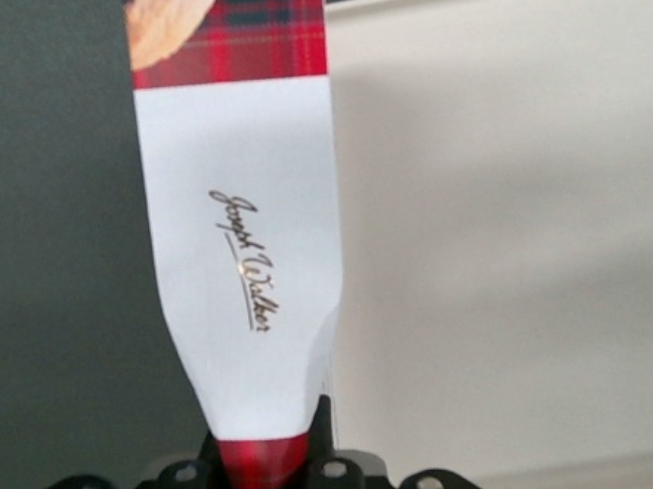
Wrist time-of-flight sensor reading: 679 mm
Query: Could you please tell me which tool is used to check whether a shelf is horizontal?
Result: A spirit level.
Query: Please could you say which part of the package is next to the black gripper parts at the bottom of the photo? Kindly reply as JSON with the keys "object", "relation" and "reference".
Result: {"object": "red end of the package", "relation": "next to", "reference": "black gripper parts"}
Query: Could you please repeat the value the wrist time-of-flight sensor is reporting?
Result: 679 mm
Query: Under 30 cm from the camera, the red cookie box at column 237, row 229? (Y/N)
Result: Y
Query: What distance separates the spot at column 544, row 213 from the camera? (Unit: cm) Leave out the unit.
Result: 27.9
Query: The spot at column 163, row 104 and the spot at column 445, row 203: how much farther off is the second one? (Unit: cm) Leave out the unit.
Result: 17.3
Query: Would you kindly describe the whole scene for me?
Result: A package with a white panel, a red tartan section and a red end is seen close up, with the black gripper at the bottom of the view. The white panel carries the name Joseph Walker in slanted script. Behind it, the background is dark grey on the left and pale cream on the right.
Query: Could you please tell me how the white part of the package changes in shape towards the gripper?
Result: It tapers to a narrower end.
